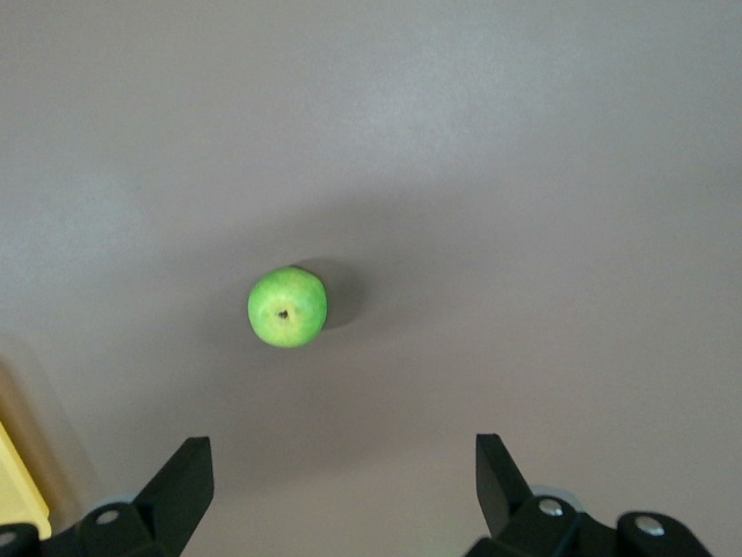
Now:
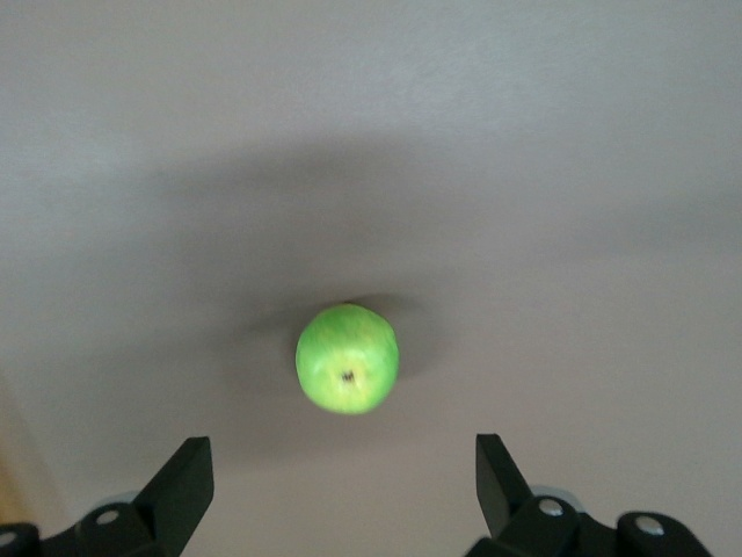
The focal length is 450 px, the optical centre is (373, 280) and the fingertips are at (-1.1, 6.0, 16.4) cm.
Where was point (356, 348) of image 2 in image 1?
[286, 292]
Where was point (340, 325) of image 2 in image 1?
[275, 278]
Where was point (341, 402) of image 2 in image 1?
[281, 334]
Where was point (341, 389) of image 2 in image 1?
[279, 324]
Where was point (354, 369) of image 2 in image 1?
[286, 308]
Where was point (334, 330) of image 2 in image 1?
[270, 281]
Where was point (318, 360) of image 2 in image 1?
[260, 305]
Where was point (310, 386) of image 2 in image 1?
[258, 327]
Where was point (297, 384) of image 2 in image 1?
[252, 331]
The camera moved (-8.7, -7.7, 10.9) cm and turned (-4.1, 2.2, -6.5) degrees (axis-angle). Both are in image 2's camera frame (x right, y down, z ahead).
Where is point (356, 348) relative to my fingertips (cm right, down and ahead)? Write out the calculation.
Match in image 1: (286, 292)
Lens distortion: small
Corrected for the turn = (286, 292) rotated by (4.1, -2.2, 6.5) degrees = (269, 249)
Disparity in y = 249 - 348 = -99 px
Pixels from centre = 249 - 280 = -31 px
Depth = (focal length * move down - pixels from centre * move ahead) / disparity = (450 * (-7.7) - (-31) * 10.9) / (-99) = (-3465 - (-337.9)) / (-99) = -3127.1 / (-99) = 31.6 cm
Right of the camera = (x - centre x) * depth / focal length = (356 - 373) * 31.6 / 450 = -1.2 cm
Down from the camera = (y - centre y) * depth / focal length = (348 - 280) * 31.6 / 450 = 4.8 cm
Offset = (right, down, depth) - fingertips = (-1.2, 4.8, 31.6) - (-1.1, 6.0, 16.4) = (-0.1, -1.2, 15.2) cm
Between the fingers? no
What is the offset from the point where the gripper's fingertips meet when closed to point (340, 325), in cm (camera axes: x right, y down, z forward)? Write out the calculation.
Match in image 1: (275, 278)
Lens distortion: small
Corrected for the turn = (275, 278) rotated by (4.1, -2.2, 6.5) degrees = (259, 233)
Disparity in y = 233 - 325 = -92 px
Pixels from centre = 233 - 280 = -47 px
Depth = (focal length * move down - pixels from centre * move ahead) / disparity = (450 * (-7.7) - (-47) * 10.9) / (-92) = (-3465 - (-512.3)) / (-92) = -2952.7 / (-92) = 32.1 cm
Right of the camera = (x - centre x) * depth / focal length = (340 - 373) * 32.1 / 450 = -2.4 cm
Down from the camera = (y - centre y) * depth / focal length = (325 - 280) * 32.1 / 450 = 3.2 cm
Offset = (right, down, depth) - fingertips = (-2.4, 3.2, 32.1) - (-1.1, 6.0, 16.4) = (-1.3, -2.8, 15.7) cm
Between the fingers? no
